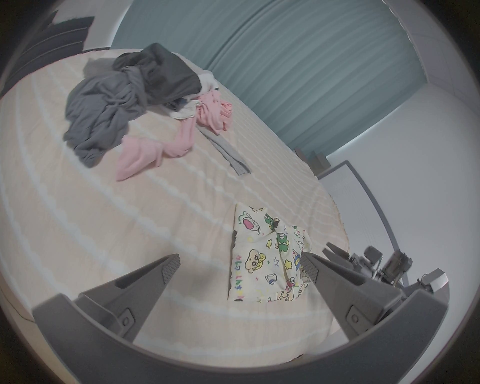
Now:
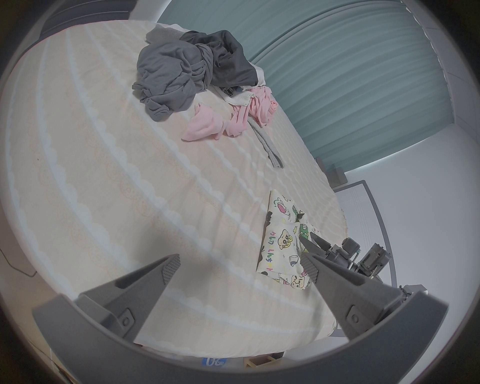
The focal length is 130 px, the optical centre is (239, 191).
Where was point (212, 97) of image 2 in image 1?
[154, 118]
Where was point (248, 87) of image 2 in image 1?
[193, 96]
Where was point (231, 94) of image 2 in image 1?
[175, 109]
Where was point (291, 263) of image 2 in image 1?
[270, 282]
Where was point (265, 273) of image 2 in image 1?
[240, 300]
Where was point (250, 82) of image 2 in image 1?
[193, 90]
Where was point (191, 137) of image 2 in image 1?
[125, 175]
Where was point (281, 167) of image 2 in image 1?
[249, 173]
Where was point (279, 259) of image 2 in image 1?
[251, 284]
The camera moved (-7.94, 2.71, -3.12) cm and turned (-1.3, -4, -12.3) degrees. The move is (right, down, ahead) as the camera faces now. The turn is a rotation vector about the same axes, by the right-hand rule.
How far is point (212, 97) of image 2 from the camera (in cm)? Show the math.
Same point in image 1: (154, 118)
Lens distortion: too large to triangulate
Depth by eye ≈ 31.1 cm
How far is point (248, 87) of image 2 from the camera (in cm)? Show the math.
Same point in image 1: (193, 96)
Lens distortion: too large to triangulate
Depth by eye ≈ 34.9 cm
